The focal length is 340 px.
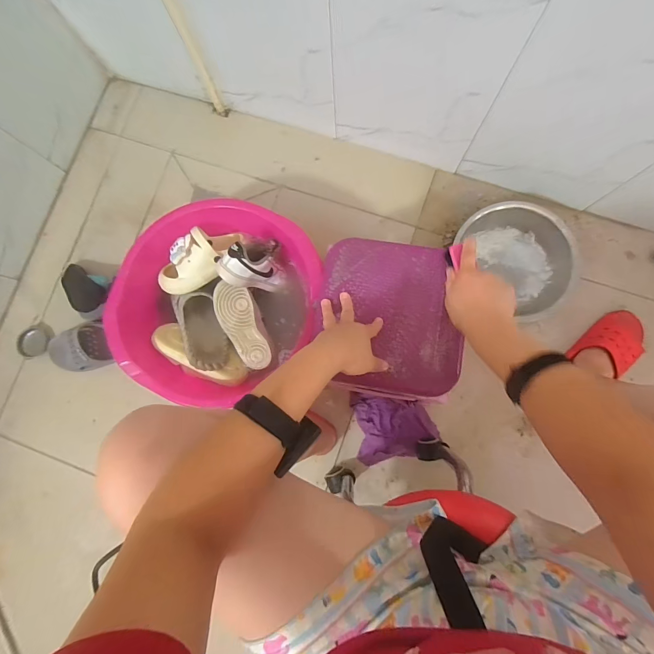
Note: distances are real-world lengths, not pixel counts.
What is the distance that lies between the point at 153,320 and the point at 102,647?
1.959ft

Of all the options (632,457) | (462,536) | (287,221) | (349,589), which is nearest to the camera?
(632,457)

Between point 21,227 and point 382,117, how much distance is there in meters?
0.901

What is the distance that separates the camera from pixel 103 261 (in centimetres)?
88.0

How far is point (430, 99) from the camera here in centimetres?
65.3

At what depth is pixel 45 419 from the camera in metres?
0.829

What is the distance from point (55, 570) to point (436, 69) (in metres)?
1.309

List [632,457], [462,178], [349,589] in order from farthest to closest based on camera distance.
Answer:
[462,178] > [349,589] > [632,457]

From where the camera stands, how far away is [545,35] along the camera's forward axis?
0.465 m

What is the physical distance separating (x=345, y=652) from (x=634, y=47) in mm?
716

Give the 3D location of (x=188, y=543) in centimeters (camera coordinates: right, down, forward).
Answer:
(-10.8, 16.9, 26.8)

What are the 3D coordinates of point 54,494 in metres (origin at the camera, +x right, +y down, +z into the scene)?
(-0.635, 0.390, 0.801)

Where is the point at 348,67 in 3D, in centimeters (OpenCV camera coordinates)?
(4.1, -48.8, 64.6)

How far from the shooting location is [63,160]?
896mm

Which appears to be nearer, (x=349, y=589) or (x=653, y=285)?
(x=349, y=589)

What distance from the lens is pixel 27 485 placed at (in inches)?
30.98

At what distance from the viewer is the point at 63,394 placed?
834 mm

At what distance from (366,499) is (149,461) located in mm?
528

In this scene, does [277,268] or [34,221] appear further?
[34,221]

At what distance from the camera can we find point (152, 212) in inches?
34.86

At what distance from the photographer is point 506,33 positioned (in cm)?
48.9

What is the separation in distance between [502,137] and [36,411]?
1206 millimetres

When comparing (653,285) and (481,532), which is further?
(653,285)
